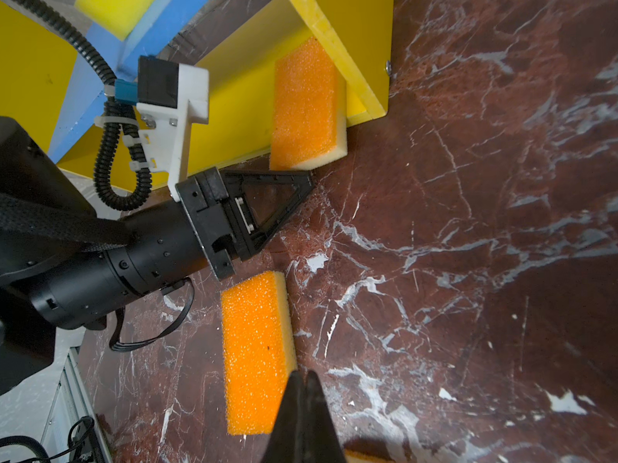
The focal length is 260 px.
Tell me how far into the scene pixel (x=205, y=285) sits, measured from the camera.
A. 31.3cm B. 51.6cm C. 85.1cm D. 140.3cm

A

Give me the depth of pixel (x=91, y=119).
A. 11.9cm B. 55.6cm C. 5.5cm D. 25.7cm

D

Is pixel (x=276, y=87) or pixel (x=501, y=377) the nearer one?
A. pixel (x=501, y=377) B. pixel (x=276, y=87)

A

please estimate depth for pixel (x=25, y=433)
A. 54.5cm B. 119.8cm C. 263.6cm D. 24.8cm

A

